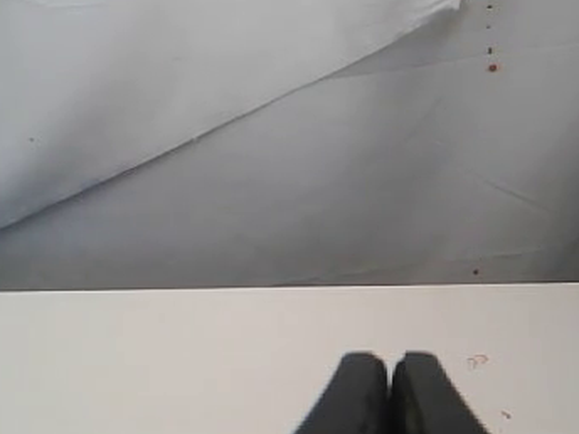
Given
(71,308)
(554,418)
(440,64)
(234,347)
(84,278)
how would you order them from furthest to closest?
(84,278) → (440,64) → (71,308) → (234,347) → (554,418)

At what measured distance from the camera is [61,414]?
56.1cm

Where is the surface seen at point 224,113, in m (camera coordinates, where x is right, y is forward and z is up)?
(-0.068, 0.901, 0.111)

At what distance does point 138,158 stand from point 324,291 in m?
0.324

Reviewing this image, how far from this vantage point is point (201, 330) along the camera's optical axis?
2.149 feet

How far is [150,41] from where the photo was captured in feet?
2.879

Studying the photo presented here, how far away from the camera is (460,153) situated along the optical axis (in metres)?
0.894

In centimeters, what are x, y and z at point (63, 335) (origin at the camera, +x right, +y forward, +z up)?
(-17.3, 66.6, -9.2)

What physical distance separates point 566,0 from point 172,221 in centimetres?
48.9

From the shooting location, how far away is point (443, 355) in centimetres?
58.8

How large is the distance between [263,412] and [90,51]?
0.496 metres

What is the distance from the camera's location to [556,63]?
846 mm

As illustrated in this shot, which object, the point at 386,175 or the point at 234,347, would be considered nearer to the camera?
the point at 234,347

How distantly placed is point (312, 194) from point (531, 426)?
1.555 feet

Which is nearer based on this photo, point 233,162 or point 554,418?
point 554,418

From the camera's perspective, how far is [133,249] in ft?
3.219

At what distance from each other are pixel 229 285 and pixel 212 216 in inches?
3.53

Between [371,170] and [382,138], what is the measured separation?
39mm

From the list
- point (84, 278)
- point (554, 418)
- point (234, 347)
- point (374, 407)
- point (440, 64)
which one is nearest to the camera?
point (374, 407)

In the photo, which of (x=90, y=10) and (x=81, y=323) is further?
(x=90, y=10)

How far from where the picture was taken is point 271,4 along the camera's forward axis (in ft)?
2.787

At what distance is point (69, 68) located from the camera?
899 mm

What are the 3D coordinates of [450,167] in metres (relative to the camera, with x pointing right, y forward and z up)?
(0.177, 0.901, 0.055)
